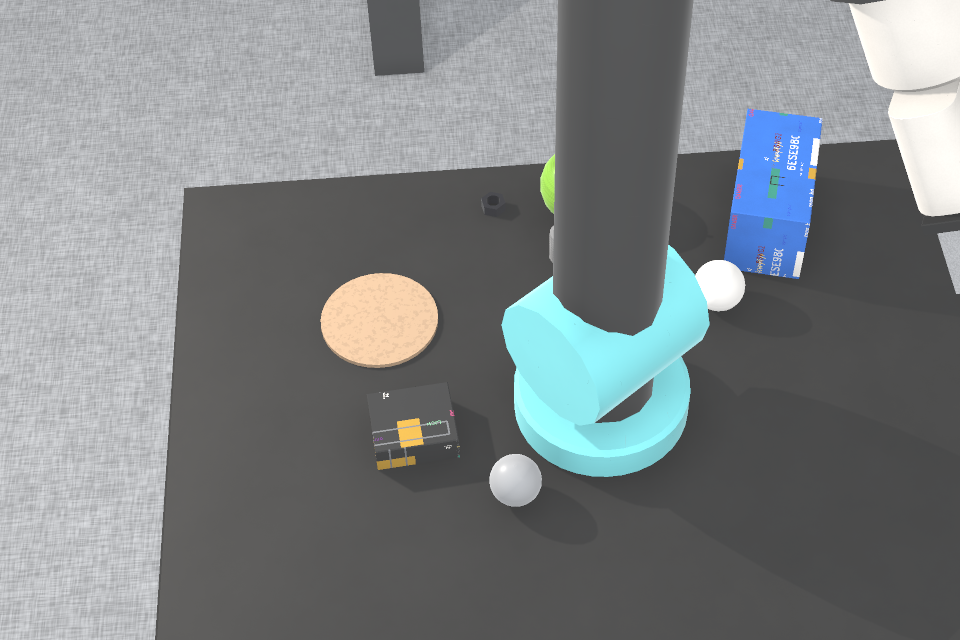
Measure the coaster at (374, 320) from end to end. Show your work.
True size ~ 9.7 cm
Edges: (321, 320), (437, 320)
Apparent size = 437 - 321 = 116 px
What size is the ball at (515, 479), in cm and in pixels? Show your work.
True size ~ 3.8 cm
Edges: (492, 491), (538, 468)
Apparent size = sqrt((538 - 492)**2 + (491 - 468)**2) = 51 px
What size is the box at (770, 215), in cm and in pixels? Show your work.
True size ~ 14.2 cm
Edges: (762, 273), (785, 113)
Apparent size = sqrt((785 - 762)**2 + (273 - 113)**2) = 162 px
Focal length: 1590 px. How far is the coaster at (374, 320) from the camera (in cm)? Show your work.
Distance from the camera = focal length * true size / apparent size = 1590 * 9.7 / 116 = 133.0 cm
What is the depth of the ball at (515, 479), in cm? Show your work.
Distance from the camera = focal length * true size / apparent size = 1590 * 3.8 / 51 = 118.5 cm
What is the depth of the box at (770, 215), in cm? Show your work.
Distance from the camera = focal length * true size / apparent size = 1590 * 14.2 / 162 = 139.4 cm
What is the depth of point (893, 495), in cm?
121.6
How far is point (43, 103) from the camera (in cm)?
270.9
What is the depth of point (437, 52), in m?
2.763
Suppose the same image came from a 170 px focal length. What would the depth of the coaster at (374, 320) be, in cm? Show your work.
Distance from the camera = focal length * true size / apparent size = 170 * 9.7 / 116 = 14.2 cm
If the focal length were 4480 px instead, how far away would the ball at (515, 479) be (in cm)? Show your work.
Distance from the camera = focal length * true size / apparent size = 4480 * 3.8 / 51 = 333.8 cm
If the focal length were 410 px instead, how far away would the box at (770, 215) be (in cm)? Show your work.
Distance from the camera = focal length * true size / apparent size = 410 * 14.2 / 162 = 35.9 cm
